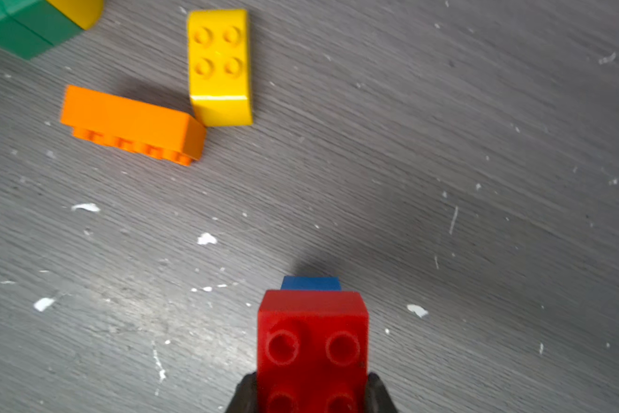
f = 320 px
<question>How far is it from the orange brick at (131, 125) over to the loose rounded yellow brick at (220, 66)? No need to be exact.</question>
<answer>5 cm</answer>
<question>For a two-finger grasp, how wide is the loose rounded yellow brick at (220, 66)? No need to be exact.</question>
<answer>3 cm</answer>
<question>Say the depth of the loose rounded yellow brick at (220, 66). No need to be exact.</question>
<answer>17 cm</answer>
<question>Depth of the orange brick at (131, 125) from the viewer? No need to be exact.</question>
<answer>16 cm</answer>
